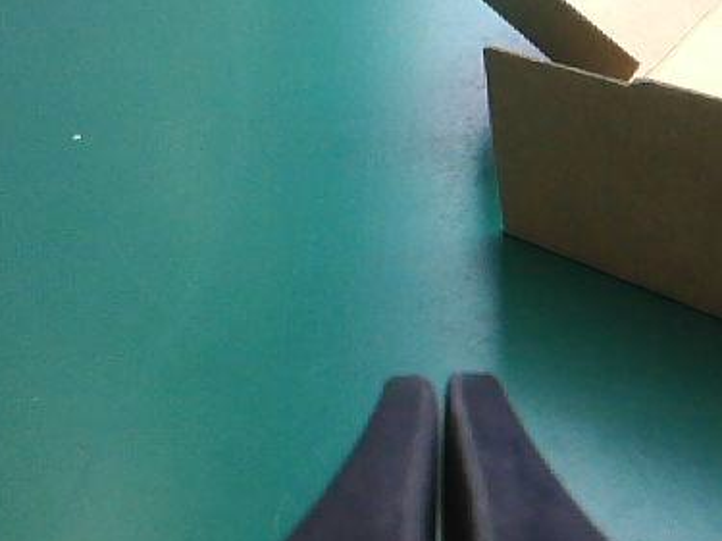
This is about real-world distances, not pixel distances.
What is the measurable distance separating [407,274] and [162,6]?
0.913ft

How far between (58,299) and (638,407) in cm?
22.5

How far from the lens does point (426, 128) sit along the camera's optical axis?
46.2 centimetres

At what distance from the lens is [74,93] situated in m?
0.503

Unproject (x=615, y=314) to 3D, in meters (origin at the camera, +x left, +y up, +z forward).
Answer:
(-0.098, -0.017, 0.363)

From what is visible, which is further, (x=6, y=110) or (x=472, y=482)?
(x=6, y=110)

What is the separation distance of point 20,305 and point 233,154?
0.119 meters

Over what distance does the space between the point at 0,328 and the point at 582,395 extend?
0.219 m

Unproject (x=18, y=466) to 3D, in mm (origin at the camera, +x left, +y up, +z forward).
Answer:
(111, -64, 332)

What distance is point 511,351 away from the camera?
1.157 feet

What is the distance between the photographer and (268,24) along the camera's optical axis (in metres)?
0.547

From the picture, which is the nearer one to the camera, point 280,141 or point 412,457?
point 412,457

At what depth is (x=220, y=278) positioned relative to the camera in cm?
39.2

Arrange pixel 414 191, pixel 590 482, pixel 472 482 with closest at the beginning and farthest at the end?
1. pixel 472 482
2. pixel 590 482
3. pixel 414 191

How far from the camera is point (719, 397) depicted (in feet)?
1.088

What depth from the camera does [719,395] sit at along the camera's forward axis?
0.331 m

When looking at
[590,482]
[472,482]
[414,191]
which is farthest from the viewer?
[414,191]

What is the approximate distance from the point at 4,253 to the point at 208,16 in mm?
212

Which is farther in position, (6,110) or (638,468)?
(6,110)

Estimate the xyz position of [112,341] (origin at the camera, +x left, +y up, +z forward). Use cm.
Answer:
(9.2, -2.6, 37.0)

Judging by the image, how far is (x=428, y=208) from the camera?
1.365 ft

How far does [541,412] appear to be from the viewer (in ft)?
1.086

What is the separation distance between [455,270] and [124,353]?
0.130m
